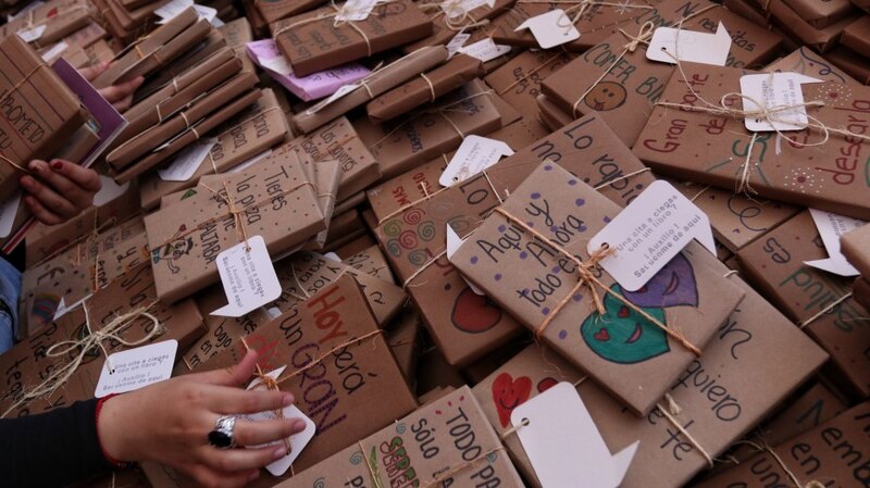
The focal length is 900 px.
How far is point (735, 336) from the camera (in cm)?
71.2
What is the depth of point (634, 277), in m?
0.713
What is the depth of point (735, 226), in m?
0.805
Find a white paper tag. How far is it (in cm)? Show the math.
Pixel: (651, 234)
Edge pixels: (601, 266), (696, 205)
Apparent size = sqrt((696 - 601)^2 + (266 - 205)^2) = 113 px
Actual size: about 9.0 cm
Distance = focal length * actual size / apparent size = 900 * 9.0 / 113 = 71.7 cm
